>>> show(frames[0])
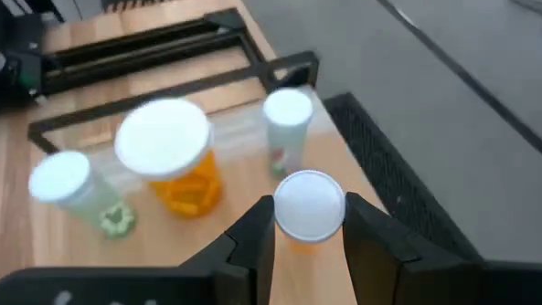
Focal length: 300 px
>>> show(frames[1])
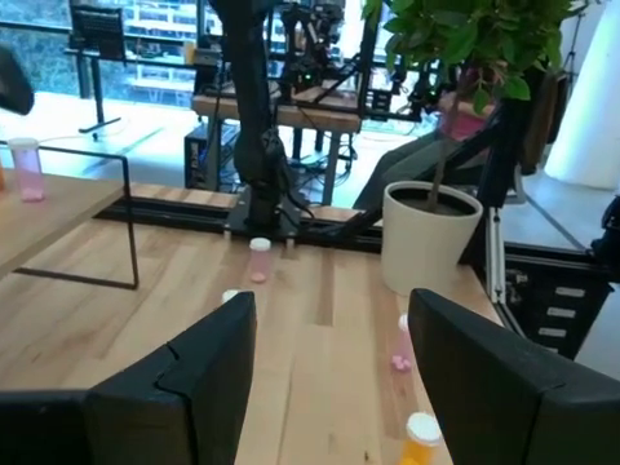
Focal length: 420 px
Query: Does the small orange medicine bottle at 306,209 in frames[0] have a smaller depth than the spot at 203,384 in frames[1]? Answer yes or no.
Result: No.
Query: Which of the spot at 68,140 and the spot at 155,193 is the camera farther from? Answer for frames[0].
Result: The spot at 68,140.
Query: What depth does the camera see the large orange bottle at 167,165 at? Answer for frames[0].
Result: 131 millimetres.
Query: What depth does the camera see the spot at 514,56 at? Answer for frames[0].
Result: 1639 millimetres.
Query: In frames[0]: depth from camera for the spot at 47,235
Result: 331 millimetres.
